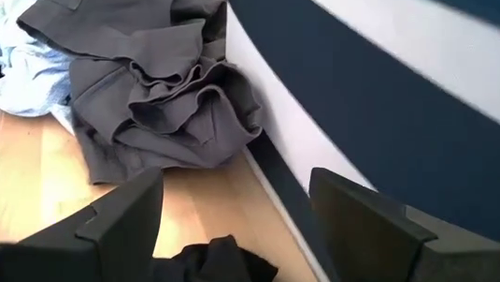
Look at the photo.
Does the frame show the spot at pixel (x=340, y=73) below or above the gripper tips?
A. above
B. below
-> A. above
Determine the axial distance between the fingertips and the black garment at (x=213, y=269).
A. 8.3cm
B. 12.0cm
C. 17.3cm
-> A. 8.3cm
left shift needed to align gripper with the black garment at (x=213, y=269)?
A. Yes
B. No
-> A. Yes
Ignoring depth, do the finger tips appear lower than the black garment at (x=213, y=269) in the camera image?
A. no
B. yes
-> A. no
